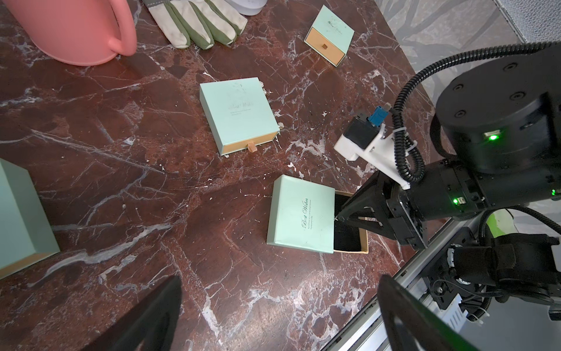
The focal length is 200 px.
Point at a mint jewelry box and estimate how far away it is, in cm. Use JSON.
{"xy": [304, 227], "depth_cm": 27.5}
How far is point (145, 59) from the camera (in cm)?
29.4
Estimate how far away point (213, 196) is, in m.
0.276
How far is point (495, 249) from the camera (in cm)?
34.3
